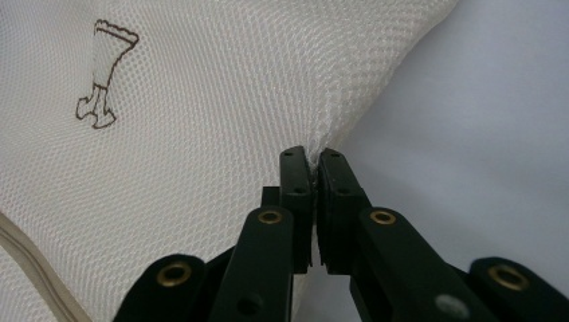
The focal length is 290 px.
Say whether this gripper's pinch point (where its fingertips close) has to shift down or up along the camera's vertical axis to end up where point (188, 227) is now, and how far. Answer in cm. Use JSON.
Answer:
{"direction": "down", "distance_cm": 2.4}

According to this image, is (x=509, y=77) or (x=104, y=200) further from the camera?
(x=104, y=200)

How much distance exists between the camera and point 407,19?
13.1 cm

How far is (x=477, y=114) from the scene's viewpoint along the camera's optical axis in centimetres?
13.4

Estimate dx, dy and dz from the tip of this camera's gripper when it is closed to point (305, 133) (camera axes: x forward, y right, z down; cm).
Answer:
(1.4, 0.0, -1.8)

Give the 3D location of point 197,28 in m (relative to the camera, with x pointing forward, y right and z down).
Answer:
(0.174, -0.051, -0.079)

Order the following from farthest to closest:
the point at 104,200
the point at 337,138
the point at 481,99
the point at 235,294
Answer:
the point at 104,200 → the point at 481,99 → the point at 337,138 → the point at 235,294

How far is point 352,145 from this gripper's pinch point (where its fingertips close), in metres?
0.042

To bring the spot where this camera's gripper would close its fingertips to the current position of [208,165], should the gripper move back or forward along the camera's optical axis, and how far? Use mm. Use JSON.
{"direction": "forward", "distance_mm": 41}

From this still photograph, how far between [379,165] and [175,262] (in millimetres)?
102

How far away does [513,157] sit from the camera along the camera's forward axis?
0.123 metres

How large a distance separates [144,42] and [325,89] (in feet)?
0.439

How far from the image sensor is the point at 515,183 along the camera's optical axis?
11.8 cm

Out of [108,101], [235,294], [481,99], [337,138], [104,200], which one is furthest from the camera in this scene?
[108,101]

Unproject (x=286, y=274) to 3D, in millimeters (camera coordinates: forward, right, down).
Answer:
(55, 0, 22)

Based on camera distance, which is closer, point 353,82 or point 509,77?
point 353,82

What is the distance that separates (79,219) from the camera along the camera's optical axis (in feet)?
0.514

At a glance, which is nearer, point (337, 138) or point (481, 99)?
point (337, 138)

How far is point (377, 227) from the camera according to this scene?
0.068 m

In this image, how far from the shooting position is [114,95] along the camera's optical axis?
18.8cm

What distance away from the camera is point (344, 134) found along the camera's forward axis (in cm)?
11.8

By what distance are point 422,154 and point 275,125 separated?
69mm

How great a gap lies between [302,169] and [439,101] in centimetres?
9.1

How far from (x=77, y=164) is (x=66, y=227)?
42 millimetres

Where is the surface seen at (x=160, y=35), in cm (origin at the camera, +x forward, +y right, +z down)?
(18.3, -7.8, -7.9)

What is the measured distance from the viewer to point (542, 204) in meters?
0.113

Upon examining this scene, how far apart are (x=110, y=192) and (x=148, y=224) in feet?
0.129
